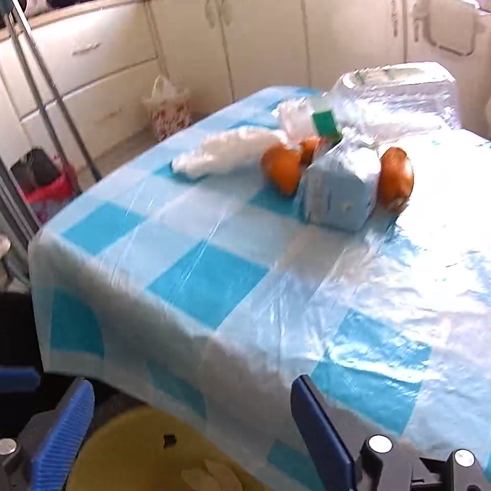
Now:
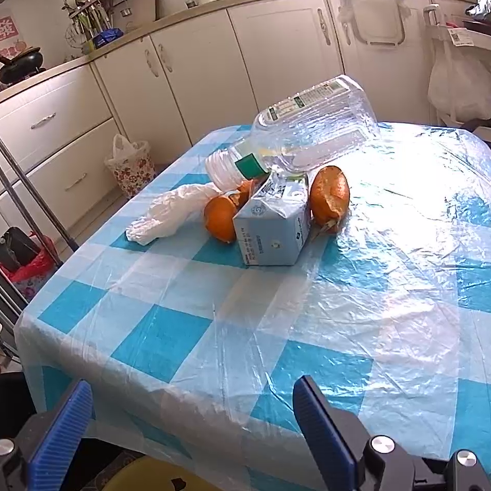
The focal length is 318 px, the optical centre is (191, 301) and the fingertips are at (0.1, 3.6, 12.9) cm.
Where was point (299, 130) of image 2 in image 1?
[385, 100]
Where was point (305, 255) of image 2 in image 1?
[368, 226]
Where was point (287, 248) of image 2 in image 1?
[357, 212]
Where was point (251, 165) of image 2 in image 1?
[327, 122]
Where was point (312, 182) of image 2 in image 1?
[381, 157]
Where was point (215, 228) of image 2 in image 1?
[279, 176]
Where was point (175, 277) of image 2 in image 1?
[226, 217]
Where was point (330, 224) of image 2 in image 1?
[399, 202]
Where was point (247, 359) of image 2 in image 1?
[306, 320]
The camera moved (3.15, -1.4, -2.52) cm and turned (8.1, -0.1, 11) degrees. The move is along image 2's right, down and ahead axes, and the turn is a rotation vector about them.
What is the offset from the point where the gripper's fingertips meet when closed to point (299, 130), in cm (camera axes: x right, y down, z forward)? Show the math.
In image 1: (385, 100)
Lens distortion: too large to triangulate
Depth ~ 21.8 cm
Right of the camera ~ 8.7 cm
Down from the camera ~ -13.8 cm
From the fingertips = (right, down, depth) - fingertips = (8.7, -13.8, 21.8) - (0.1, 3.6, 12.9) = (8.6, -17.4, 8.9) cm
Between the fingers? no
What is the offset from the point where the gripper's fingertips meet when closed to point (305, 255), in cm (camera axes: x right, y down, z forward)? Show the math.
In image 1: (368, 226)
Lens distortion: too large to triangulate
Depth ~ 23.5 cm
Right of the camera ~ 8.9 cm
Down from the camera ~ -3.6 cm
From the fingertips = (right, down, depth) - fingertips = (8.9, -3.6, 23.5) - (0.1, 3.6, 12.9) = (8.8, -7.2, 10.6) cm
Between the fingers? no
